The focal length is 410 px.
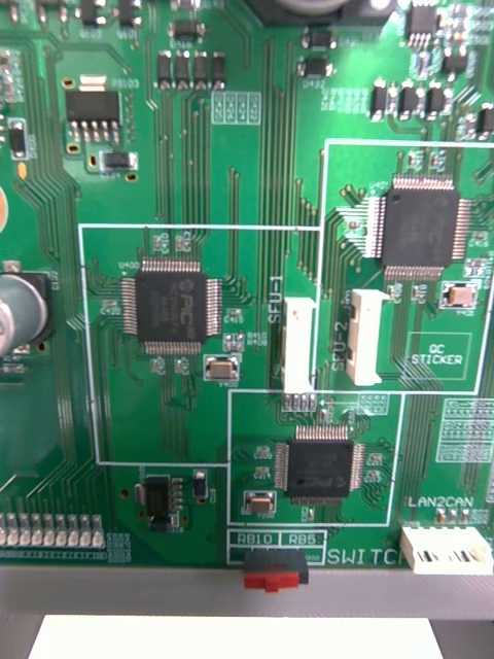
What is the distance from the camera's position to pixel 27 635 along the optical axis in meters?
0.078

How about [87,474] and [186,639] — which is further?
[186,639]

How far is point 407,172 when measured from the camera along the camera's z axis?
0.053 m

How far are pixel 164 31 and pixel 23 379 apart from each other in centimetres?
5.1

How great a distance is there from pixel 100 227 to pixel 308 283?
0.096 feet

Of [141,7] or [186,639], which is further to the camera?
[186,639]

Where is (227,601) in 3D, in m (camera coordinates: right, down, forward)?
(-0.002, 0.047, 0.070)

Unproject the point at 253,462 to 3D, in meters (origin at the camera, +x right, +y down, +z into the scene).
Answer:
(0.002, 0.021, 0.063)

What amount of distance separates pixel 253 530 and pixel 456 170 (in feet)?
0.202

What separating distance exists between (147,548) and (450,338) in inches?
2.31

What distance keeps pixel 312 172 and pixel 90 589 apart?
0.077 meters

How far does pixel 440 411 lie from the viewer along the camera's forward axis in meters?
0.061

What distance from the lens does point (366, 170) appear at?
5.3cm

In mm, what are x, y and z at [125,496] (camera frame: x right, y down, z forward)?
(-19, 27, 65)

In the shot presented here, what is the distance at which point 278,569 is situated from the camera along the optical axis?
0.205 ft

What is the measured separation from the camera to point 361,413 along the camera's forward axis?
0.061 metres

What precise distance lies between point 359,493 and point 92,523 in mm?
44

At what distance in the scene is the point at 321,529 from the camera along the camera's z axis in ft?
0.218

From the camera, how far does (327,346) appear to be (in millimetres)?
59

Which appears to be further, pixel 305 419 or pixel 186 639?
pixel 186 639

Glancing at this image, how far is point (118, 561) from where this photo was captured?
0.068 metres
